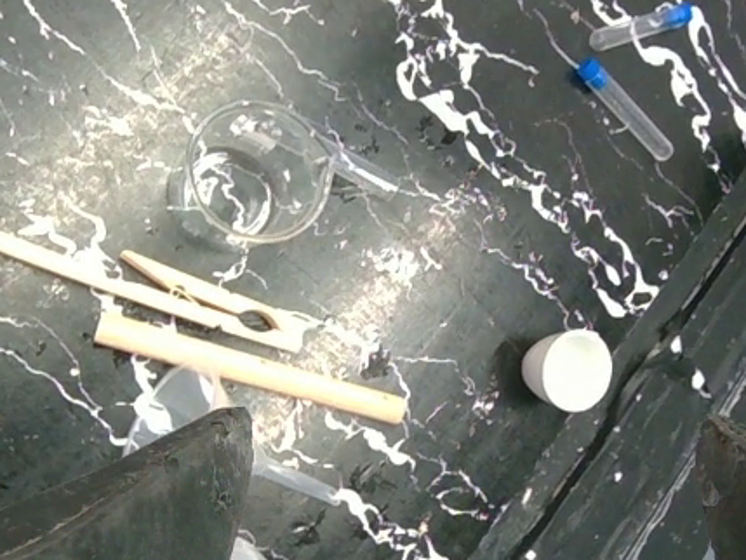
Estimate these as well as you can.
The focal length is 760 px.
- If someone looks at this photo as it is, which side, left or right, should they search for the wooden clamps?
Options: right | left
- left
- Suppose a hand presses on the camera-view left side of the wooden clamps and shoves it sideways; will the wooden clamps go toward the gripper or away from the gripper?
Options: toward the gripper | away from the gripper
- toward the gripper
